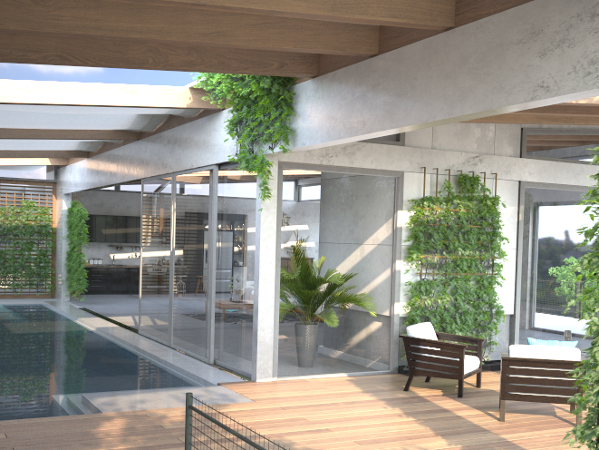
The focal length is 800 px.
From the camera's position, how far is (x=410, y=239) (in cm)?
1045

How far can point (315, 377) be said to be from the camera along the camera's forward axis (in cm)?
993

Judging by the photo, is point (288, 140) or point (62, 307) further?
point (62, 307)

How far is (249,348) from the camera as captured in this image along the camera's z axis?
10010 millimetres

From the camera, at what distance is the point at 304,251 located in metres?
9.91

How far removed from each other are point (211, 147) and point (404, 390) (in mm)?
4310

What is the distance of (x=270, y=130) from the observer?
351 inches

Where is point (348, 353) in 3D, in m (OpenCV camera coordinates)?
(0.63, 1.64, 10.19)

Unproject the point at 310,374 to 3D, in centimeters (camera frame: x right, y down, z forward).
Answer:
(14, 186, 994)

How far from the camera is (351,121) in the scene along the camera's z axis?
7733 mm

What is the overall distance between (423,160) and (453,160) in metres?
0.49

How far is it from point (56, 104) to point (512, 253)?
253 inches

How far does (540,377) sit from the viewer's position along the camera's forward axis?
25.1 ft

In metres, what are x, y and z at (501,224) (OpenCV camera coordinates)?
(2.86, -0.01, 11.28)

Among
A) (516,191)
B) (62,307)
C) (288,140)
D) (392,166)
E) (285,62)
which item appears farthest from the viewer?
(62,307)

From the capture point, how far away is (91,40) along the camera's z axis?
24.3ft

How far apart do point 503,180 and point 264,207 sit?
3.99 meters

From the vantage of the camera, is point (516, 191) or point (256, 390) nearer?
point (256, 390)

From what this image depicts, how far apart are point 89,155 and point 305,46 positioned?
12.2 m

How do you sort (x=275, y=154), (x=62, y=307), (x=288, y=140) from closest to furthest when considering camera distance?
(x=288, y=140)
(x=275, y=154)
(x=62, y=307)

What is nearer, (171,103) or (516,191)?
(171,103)

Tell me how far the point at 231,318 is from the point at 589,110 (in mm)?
5306

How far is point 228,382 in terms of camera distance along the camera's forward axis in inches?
374
